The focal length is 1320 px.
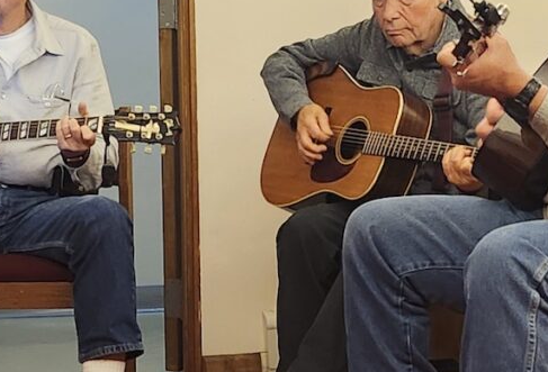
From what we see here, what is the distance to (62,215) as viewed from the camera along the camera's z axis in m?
2.90

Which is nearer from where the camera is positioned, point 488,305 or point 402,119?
point 488,305

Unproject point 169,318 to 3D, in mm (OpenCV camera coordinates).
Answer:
(-291, 370, 3699)

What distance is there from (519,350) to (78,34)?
69.8 inches

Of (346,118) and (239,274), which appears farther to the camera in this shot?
(239,274)

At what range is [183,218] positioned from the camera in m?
3.61

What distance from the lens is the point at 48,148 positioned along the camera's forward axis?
10.0 feet

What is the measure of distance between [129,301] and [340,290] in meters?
0.46

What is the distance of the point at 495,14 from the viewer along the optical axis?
1.83 m

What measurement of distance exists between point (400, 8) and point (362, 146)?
1.07 ft

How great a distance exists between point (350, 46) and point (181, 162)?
2.22ft

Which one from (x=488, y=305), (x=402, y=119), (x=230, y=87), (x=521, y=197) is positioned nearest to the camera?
(x=488, y=305)

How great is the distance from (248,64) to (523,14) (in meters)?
0.81

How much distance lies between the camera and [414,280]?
6.85 ft

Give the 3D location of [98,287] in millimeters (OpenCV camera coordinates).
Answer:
(-368, 213, 2801)

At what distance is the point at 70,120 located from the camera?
9.31 ft

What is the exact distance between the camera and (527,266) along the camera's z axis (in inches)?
69.8

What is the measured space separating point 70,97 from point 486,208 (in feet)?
4.23

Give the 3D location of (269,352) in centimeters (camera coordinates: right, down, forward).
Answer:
(-1, 45, 360)

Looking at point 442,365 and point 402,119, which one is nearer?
point 402,119

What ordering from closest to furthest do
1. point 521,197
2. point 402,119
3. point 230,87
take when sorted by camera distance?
point 521,197 → point 402,119 → point 230,87

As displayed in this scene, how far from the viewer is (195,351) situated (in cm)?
361

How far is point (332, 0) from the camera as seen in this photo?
11.9 feet
